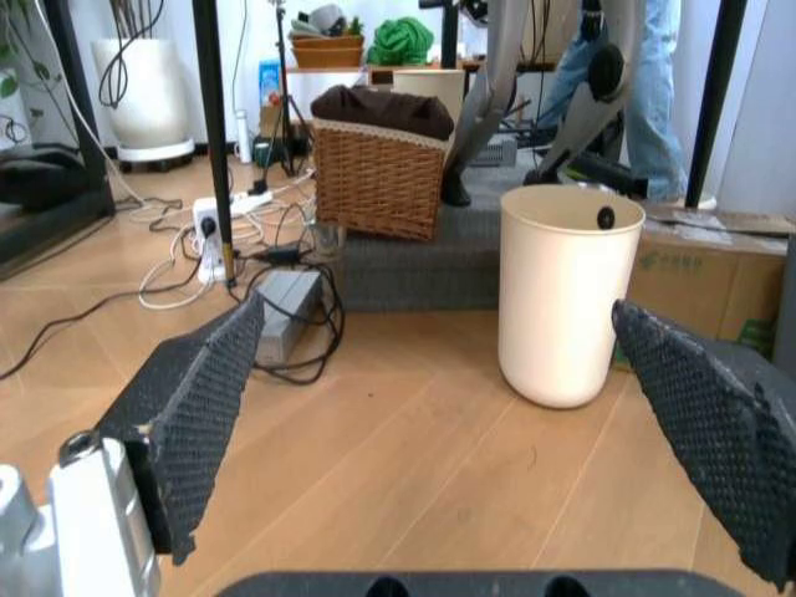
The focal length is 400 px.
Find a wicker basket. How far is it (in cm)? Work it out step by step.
Position in the image: (379, 174)
Endpoints: (317, 172), (439, 189)
Span in pixels = √((439 - 317)² + (189 - 172)²) = 123 px
True span ≈ 28.9 cm
Distance from the camera = focal length · true span / span in pixels = 400 · 28.9 / 123 = 94.0 cm
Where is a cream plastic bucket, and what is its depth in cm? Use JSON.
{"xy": [565, 268], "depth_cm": 59.8}
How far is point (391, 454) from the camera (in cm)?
63.9
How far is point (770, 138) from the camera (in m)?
1.319
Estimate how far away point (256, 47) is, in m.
2.441
